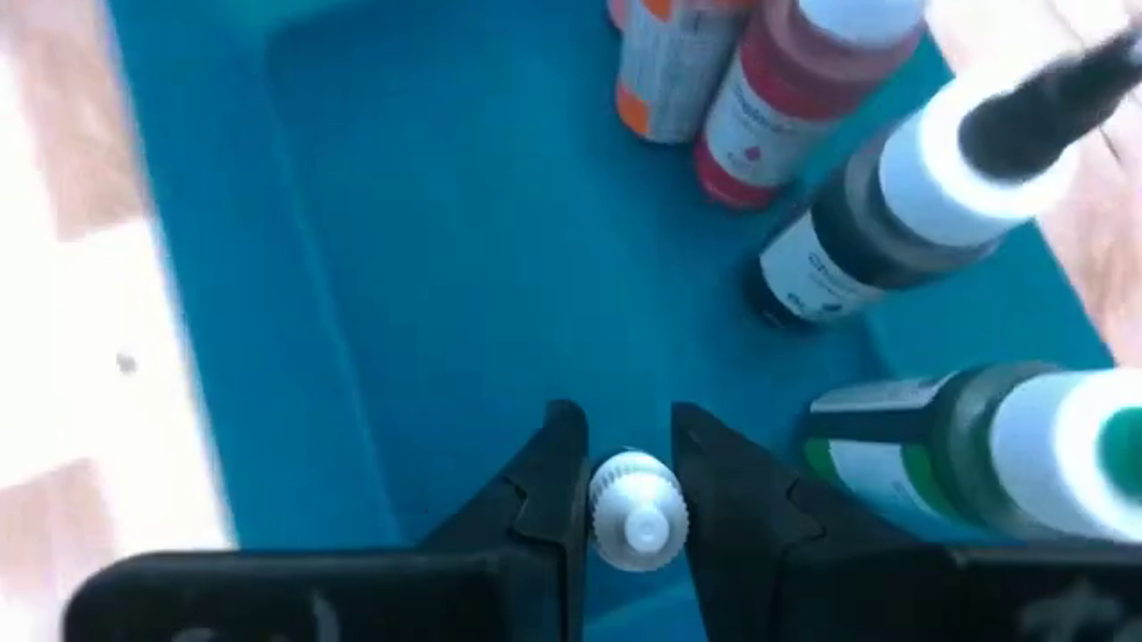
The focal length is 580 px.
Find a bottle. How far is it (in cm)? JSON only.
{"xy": [914, 213], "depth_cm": 10.7}
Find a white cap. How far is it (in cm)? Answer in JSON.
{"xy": [639, 523], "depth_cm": 8.6}
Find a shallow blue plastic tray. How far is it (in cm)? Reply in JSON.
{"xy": [457, 259], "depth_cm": 19.9}
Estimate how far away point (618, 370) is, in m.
0.19
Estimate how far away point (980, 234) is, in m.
0.10
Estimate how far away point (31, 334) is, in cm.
19.5
